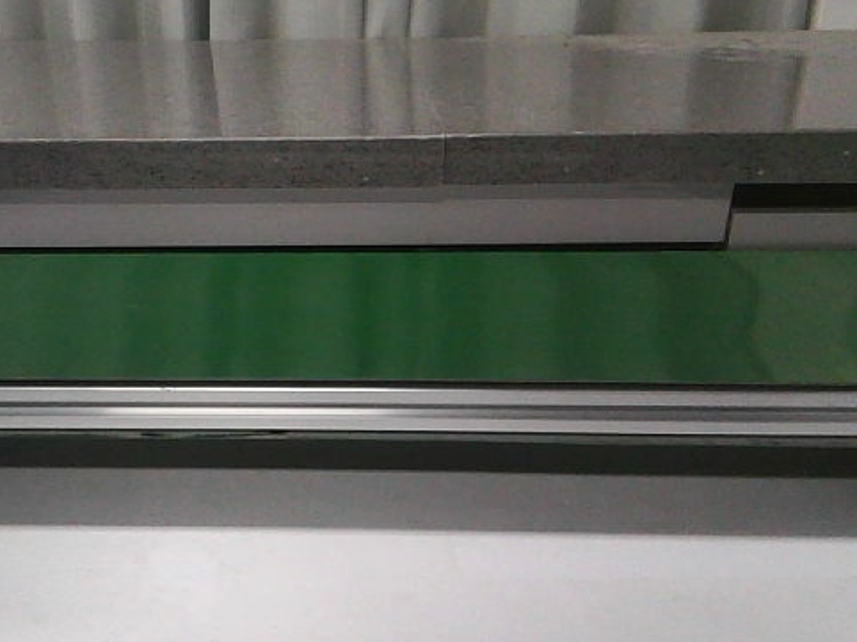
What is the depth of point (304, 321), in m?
0.411
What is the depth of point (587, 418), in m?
0.358
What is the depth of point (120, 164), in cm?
65.6
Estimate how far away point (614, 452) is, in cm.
42.7
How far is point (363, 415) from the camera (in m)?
0.362
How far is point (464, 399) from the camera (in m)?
0.356
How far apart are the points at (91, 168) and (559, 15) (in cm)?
81.7
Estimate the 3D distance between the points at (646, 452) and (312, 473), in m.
0.163
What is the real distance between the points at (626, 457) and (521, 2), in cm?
96.5
